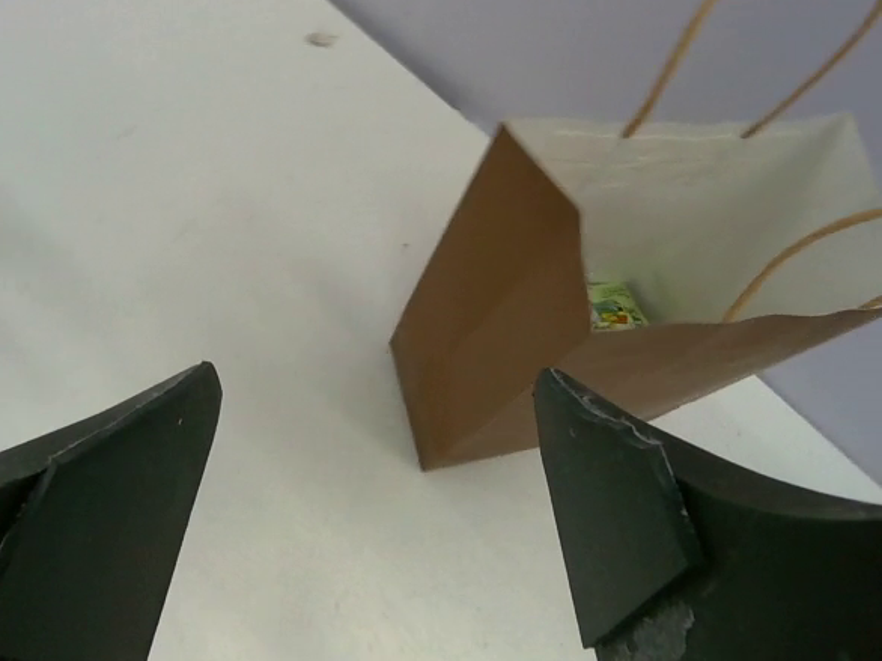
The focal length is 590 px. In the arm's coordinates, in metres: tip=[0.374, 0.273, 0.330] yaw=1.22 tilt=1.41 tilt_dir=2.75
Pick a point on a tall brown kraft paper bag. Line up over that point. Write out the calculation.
Tall brown kraft paper bag: pixel (726, 222)
Going straight down, the gripper lands at: (293, 549)
Error right in the picture ≈ 0.251 m
Error up in the picture ≈ 0.184 m
Picture right, in the arm's axes = (cos(yaw), sin(yaw)) = (cos(1.22), sin(1.22)) = (0.344, 0.939)
Picture up, in the arm's axes = (-sin(yaw), cos(yaw)) = (-0.939, 0.344)
Move = error right × picture right + error up × picture up = 0.251 × (0.344, 0.939) + 0.184 × (-0.939, 0.344) = (-0.086, 0.299) m
New position = tip + move = (0.374, 0.273) + (-0.086, 0.299) = (0.288, 0.572) m
Length of the move = √((-0.086)² + 0.299²) = 0.311 m
Lined up to begin with (within 0.02 m)? 0.311 ≥ 0.02, so no
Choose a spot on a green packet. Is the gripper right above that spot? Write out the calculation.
Green packet: pixel (616, 312)
Going straight down, the gripper lands at: (293, 549)
Error right in the picture ≈ 0.227 m
Error up in the picture ≈ 0.167 m
Picture right, in the arm's axes = (cos(yaw), sin(yaw)) = (cos(1.22), sin(1.22)) = (0.344, 0.939)
Picture up, in the arm's axes = (-sin(yaw), cos(yaw)) = (-0.939, 0.344)
Move = error right × picture right + error up × picture up = 0.227 × (0.344, 0.939) + 0.167 × (-0.939, 0.344) = (-0.079, 0.271) m
New position = tip + move = (0.374, 0.273) + (-0.079, 0.271) = (0.295, 0.544) m
Length of the move = √((-0.079)² + 0.271²) = 0.282 m
Lined up (within 0.02 m)? 0.282 ≥ 0.02, so no
